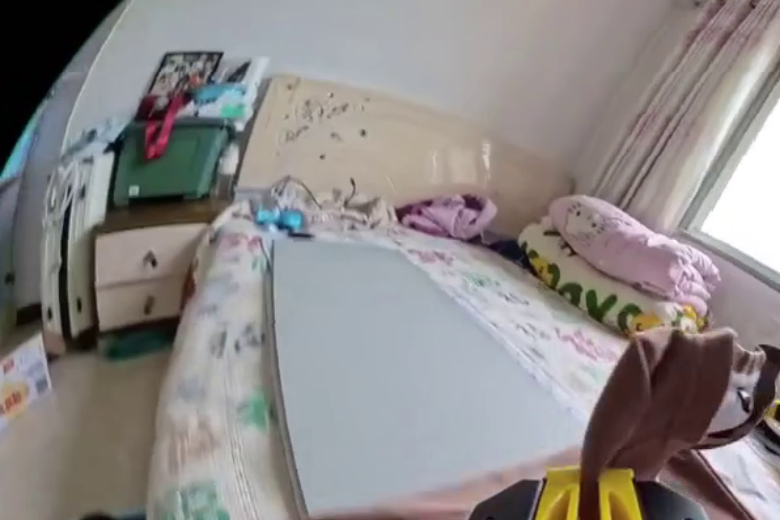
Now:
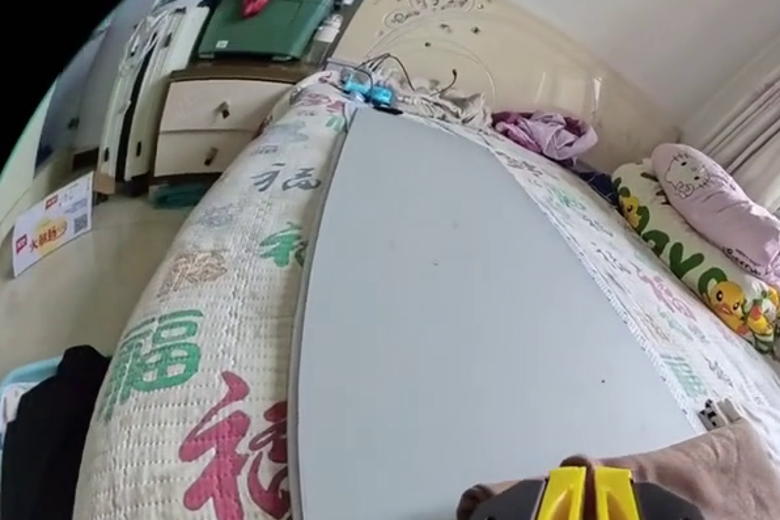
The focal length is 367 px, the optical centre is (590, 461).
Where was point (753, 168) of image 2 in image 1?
[644, 196]
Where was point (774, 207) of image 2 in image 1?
[672, 227]
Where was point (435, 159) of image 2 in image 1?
[355, 280]
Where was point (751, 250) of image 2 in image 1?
[658, 279]
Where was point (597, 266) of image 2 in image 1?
[518, 344]
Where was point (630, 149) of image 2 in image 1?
[529, 210]
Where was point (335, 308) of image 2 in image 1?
[318, 455]
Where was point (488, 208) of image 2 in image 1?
[412, 320]
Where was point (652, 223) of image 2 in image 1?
[564, 277]
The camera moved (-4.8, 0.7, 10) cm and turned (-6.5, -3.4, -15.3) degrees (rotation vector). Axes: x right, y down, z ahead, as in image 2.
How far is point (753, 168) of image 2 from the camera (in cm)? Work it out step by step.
In image 1: (644, 196)
Lens distortion: too large to triangulate
Estimated depth ≈ 157.1 cm
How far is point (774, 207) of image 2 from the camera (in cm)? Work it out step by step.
In image 1: (672, 227)
Lens distortion: too large to triangulate
Estimated depth ≈ 161.9 cm
